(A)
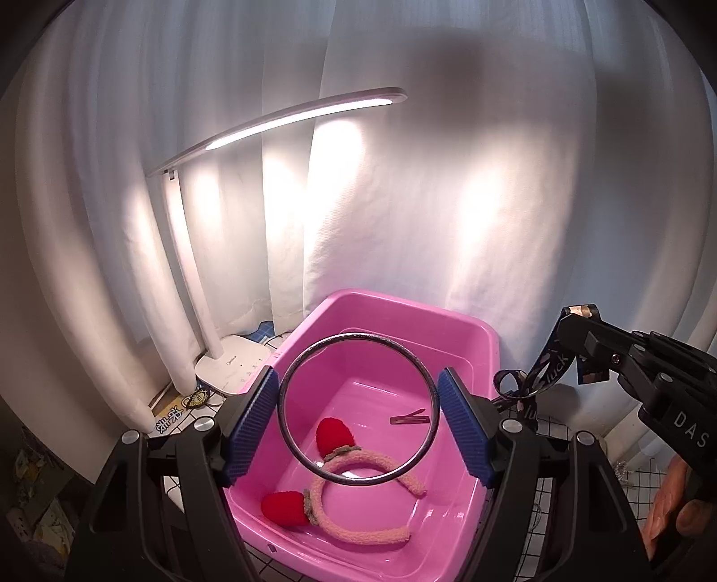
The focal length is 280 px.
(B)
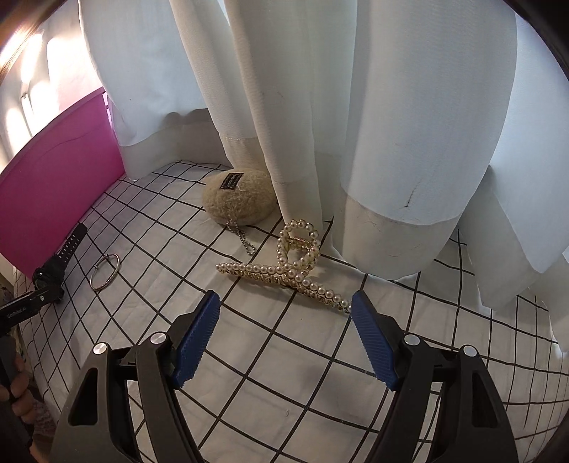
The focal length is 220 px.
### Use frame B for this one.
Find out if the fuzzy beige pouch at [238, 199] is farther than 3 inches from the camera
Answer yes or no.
yes

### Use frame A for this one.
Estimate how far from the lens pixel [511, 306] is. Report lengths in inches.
11.8 inches from the camera.

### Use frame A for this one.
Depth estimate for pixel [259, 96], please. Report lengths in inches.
About 11.8 inches.

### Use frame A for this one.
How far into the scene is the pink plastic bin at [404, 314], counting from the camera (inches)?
It's roughly 15.6 inches from the lens.

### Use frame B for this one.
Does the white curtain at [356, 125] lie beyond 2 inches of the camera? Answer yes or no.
yes

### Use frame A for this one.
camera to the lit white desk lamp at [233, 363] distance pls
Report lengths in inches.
Estimated at 19.6 inches.

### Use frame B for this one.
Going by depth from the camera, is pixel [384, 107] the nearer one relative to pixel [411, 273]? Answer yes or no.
yes

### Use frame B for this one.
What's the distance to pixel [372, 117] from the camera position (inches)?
3.2 inches.

